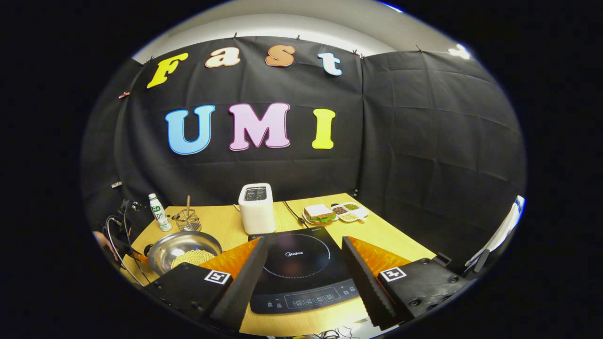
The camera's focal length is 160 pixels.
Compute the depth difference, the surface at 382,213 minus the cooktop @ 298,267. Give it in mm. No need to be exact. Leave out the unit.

661

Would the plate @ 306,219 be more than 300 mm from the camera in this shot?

Yes.

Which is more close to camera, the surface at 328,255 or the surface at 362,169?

surface at 328,255

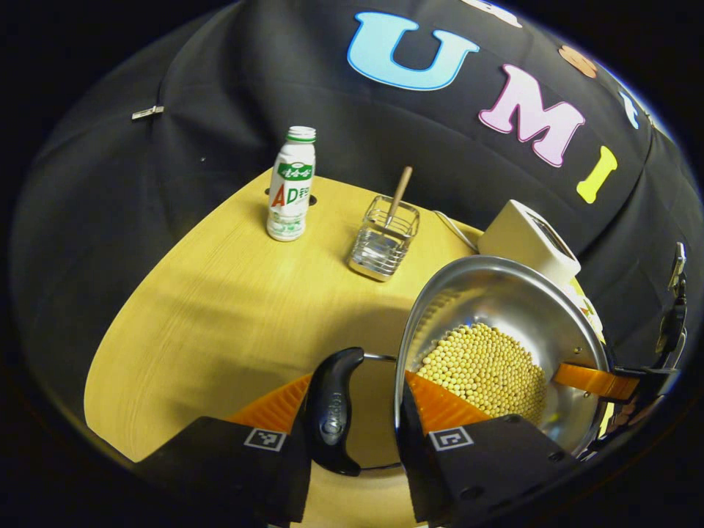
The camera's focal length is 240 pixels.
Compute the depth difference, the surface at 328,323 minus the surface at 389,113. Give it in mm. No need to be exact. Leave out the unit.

-190

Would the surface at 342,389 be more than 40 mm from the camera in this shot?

Yes.

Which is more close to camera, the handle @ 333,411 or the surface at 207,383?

handle @ 333,411

